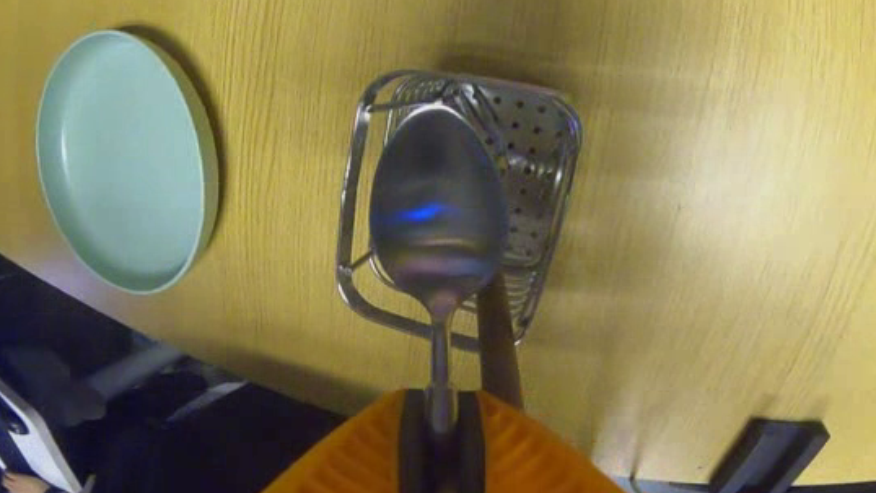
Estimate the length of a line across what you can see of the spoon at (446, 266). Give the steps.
Real span ≈ 3.1 cm
Endpoints: (393, 284), (501, 249)
Span in pixels = √((501 - 393)² + (284 - 249)²) = 114 px
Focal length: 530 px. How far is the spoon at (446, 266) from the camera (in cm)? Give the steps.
Depth = focal length × real span / span in pixels = 530 × 3.1 / 114 = 14.4 cm
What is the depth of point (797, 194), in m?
0.226
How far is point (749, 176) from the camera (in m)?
0.232
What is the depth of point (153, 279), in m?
0.352
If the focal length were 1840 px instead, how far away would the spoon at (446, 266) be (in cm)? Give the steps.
Depth = focal length × real span / span in pixels = 1840 × 3.1 / 114 = 50.0 cm
